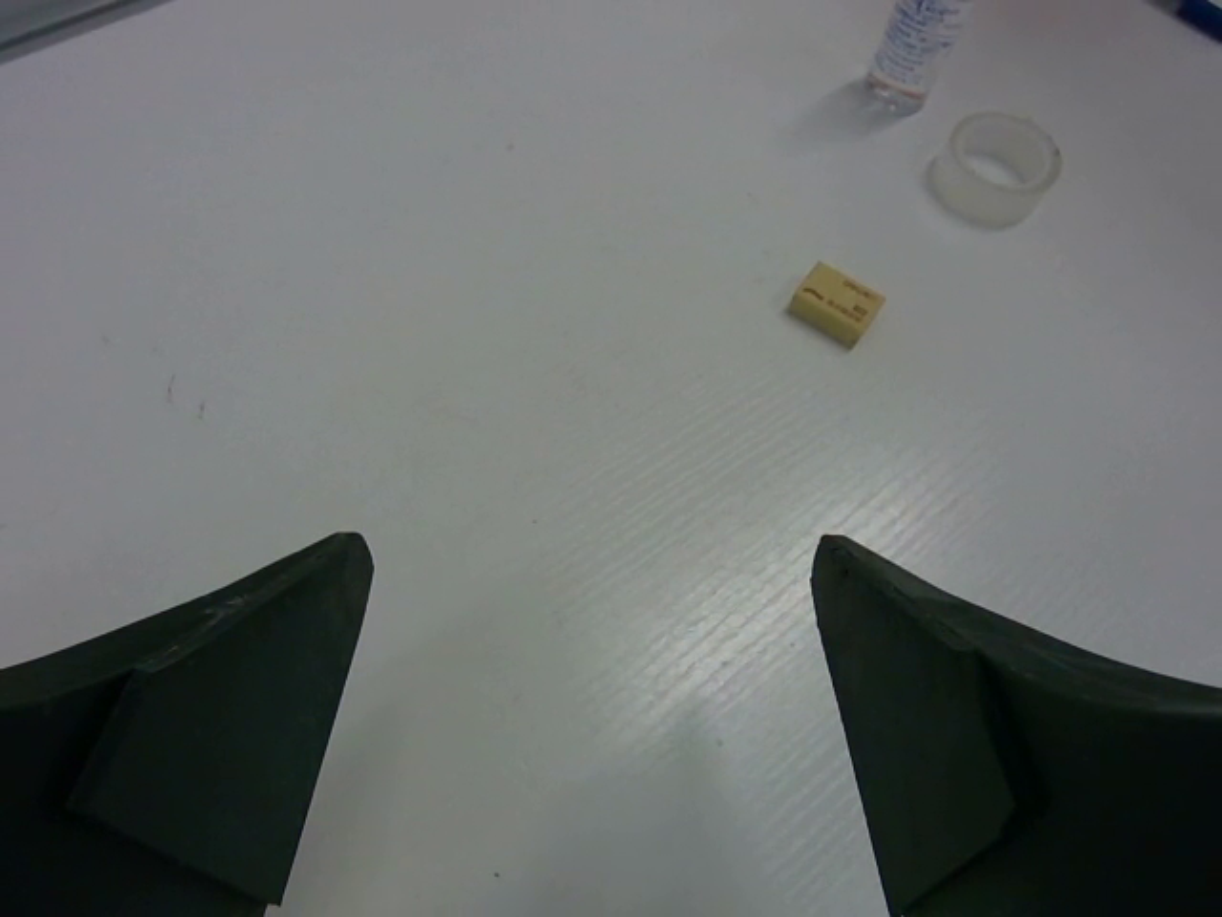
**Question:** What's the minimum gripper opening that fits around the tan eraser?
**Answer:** 3.2 centimeters

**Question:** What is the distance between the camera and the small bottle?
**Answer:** 33.2 centimeters

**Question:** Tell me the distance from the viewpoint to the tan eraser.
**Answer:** 29.8 centimeters

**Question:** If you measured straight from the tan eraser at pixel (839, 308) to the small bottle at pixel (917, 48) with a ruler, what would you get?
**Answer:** 13.8 centimeters

